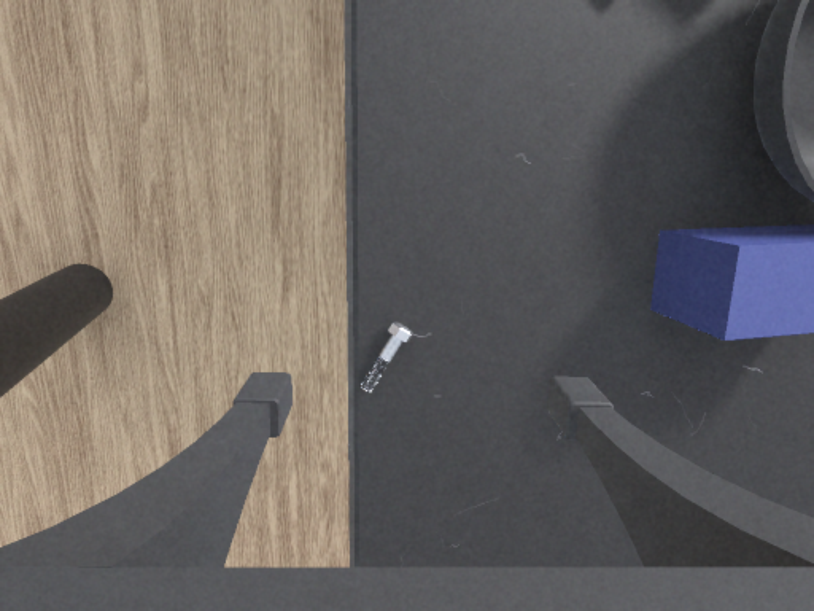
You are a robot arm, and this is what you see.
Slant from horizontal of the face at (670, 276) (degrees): 90
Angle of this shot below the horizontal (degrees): 71
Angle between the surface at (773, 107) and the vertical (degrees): 14
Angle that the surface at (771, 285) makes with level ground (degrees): 0
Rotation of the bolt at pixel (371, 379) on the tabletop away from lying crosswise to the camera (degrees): 57
